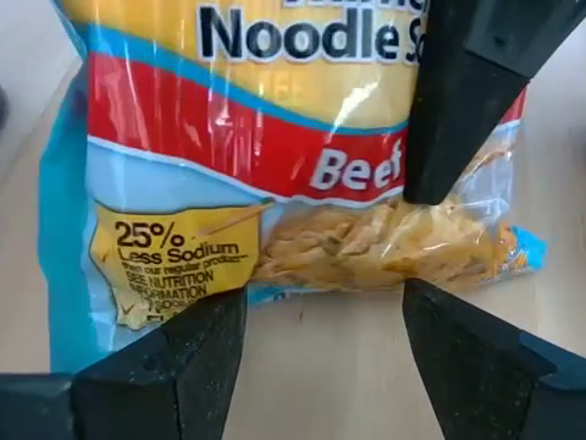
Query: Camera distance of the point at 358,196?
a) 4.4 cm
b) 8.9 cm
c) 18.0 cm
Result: b) 8.9 cm
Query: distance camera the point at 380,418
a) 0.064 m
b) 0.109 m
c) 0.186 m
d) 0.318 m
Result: b) 0.109 m
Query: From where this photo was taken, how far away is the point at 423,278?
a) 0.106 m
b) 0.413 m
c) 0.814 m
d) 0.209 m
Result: a) 0.106 m
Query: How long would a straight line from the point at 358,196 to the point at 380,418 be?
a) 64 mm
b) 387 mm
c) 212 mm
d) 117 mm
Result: a) 64 mm
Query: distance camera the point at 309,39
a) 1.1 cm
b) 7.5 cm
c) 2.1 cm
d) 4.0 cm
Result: b) 7.5 cm
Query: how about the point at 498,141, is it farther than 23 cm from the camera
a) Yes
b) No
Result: b) No
